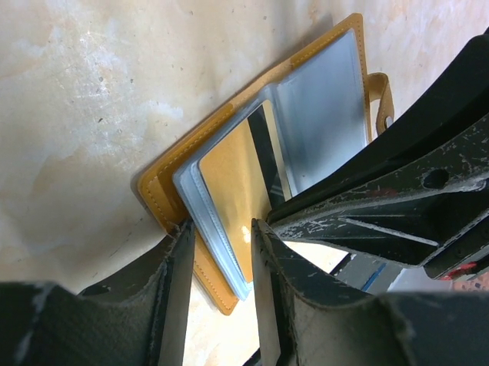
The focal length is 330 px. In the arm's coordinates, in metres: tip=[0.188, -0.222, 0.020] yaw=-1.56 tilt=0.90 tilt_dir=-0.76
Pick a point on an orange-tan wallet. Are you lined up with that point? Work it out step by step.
Orange-tan wallet: pixel (159, 195)
Where the gripper would land, going straight down: (214, 224)
Error right in the image ≈ -0.024 m
Error up in the image ≈ 0.017 m
Image right, in the arm's axes = (cos(yaw), sin(yaw)) = (cos(-1.56), sin(-1.56)) = (0.011, -1.000)
Image up, in the arm's axes = (-sin(yaw), cos(yaw)) = (1.000, 0.011)
Move = error right × image right + error up × image up = -0.024 × (0.011, -1.000) + 0.017 × (1.000, 0.011) = (0.017, 0.024) m
Target = tip + move = (0.188, -0.222) + (0.017, 0.024) = (0.205, -0.198) m
Length of the move = √(0.017² + 0.024²) = 0.029 m
Lined up (within 0.02 m)? 0.029 ≥ 0.02, so no
